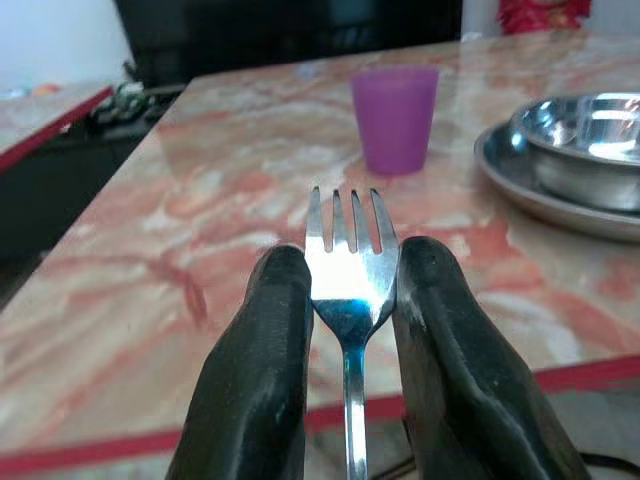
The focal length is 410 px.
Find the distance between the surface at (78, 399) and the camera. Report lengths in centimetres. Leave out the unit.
20.9
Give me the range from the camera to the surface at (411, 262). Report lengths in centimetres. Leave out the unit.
8.8
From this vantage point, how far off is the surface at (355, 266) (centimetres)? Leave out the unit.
10.2
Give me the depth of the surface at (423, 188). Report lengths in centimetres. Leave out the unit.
34.7
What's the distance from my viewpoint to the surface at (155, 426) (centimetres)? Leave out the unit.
19.1
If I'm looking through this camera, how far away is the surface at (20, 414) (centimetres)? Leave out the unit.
20.6
